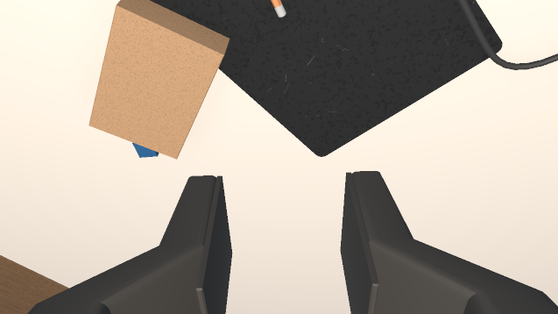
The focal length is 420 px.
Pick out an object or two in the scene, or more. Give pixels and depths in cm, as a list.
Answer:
- box [155,75]: 37.5 cm

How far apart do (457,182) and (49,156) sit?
47.9cm

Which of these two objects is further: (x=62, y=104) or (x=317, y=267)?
(x=317, y=267)

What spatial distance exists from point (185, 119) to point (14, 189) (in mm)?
299

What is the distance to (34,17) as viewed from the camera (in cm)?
37.9

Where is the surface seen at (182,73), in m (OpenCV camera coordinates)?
(-0.085, -0.074, 0.371)

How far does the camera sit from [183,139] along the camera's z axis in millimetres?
423

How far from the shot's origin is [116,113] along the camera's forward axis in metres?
0.407

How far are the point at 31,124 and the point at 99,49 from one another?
14.2 centimetres

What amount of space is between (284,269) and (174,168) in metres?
0.240

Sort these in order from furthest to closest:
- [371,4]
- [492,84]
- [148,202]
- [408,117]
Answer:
[148,202] → [408,117] → [492,84] → [371,4]

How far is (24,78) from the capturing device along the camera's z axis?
1.398 feet

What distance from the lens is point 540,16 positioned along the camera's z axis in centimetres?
34.7

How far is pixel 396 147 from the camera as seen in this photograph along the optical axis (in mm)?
453

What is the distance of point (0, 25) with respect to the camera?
38.8cm

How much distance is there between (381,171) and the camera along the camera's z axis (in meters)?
0.478

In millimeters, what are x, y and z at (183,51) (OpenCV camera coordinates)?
(-81, -89, 356)

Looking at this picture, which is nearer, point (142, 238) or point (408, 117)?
point (408, 117)
